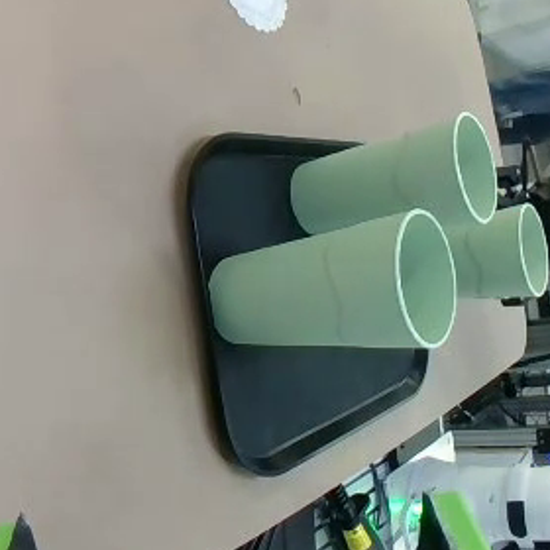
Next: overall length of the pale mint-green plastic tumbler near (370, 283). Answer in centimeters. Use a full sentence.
A ruler laid along the pale mint-green plastic tumbler near (370, 283) would read about 16.9cm.
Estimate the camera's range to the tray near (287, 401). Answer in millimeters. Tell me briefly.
Measured from the camera, the tray near (287, 401) is 568mm away.
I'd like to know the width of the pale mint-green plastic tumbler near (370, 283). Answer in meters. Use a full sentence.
The physical width of the pale mint-green plastic tumbler near (370, 283) comes out to 0.071m.
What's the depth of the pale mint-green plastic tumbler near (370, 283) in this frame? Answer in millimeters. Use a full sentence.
The camera sees the pale mint-green plastic tumbler near (370, 283) at a depth of 409mm.
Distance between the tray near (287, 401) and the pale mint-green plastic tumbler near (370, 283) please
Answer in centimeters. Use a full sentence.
The vector from the tray near (287, 401) to the pale mint-green plastic tumbler near (370, 283) has a length of 19.1cm.
